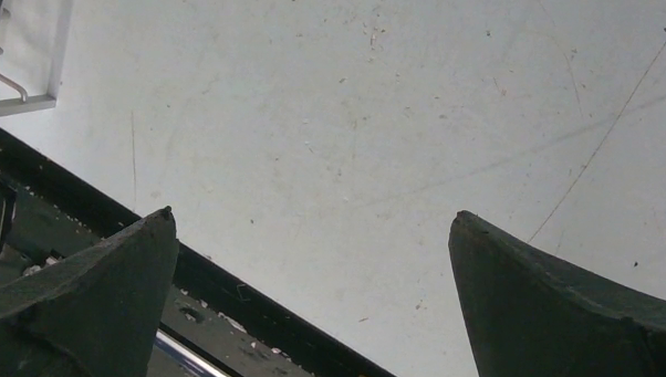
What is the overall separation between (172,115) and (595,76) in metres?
0.249

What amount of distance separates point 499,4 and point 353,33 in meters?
0.076

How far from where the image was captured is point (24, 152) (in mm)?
378

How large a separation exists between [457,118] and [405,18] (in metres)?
0.061

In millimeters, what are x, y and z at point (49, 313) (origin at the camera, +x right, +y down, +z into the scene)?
(-47, 21, 77)

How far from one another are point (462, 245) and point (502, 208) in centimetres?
14.1

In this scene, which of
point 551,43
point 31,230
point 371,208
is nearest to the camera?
point 551,43

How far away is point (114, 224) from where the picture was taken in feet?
1.198

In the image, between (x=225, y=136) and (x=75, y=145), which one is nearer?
(x=225, y=136)

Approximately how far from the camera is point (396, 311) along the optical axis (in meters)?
0.309

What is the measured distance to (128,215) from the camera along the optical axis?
1.166ft

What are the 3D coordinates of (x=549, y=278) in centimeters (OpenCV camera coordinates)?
(4.2, 1.7, 9.4)

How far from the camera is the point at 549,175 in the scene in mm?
255

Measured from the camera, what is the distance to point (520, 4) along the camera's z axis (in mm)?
233

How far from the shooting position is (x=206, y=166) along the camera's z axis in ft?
1.041

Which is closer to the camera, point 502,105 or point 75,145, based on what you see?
point 502,105

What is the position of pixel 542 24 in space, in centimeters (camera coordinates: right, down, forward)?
(10.3, -8.1, 23.3)

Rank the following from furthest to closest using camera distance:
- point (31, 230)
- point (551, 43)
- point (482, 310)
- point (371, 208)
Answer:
point (31, 230) > point (371, 208) > point (551, 43) > point (482, 310)

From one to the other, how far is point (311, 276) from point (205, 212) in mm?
86

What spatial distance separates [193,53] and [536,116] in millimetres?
204

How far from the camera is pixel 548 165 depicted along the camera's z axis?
25.3 cm

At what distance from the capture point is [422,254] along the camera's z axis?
29.1 cm
